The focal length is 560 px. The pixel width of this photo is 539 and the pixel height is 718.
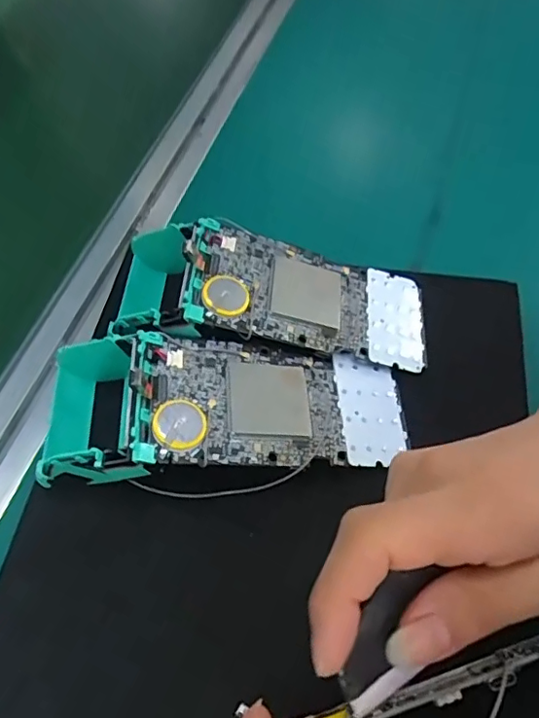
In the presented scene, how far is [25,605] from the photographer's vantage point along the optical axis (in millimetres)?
243

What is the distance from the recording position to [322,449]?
0.884 feet

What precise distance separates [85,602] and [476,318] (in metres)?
0.268

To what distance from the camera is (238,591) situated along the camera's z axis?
25.5 centimetres

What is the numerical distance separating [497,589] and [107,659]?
165mm

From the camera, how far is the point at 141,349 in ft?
0.884

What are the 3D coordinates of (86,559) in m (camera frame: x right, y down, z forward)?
(-0.084, 0.092, 0.255)

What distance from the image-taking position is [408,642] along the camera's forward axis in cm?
16.3

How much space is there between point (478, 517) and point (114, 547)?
170 millimetres

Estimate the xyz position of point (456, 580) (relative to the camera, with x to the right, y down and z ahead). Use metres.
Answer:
(0.057, 0.067, 0.169)

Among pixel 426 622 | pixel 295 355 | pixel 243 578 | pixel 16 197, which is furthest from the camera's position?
pixel 16 197

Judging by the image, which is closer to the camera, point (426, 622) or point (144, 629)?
point (426, 622)

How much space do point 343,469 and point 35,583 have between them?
14.9cm

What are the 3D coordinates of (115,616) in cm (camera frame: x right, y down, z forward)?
(-6.8, 11.3, 24.5)

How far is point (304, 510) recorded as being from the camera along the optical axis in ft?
0.866

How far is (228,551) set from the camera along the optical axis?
26.1 centimetres

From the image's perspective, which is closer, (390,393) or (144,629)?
(144,629)

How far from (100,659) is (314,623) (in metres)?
0.125

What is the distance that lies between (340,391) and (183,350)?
8.3 cm

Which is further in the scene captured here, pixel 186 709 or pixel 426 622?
pixel 186 709

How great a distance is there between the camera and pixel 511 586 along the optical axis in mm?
167

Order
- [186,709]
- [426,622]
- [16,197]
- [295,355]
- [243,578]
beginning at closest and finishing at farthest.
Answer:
[426,622], [186,709], [243,578], [295,355], [16,197]

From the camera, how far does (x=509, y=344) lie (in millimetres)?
346
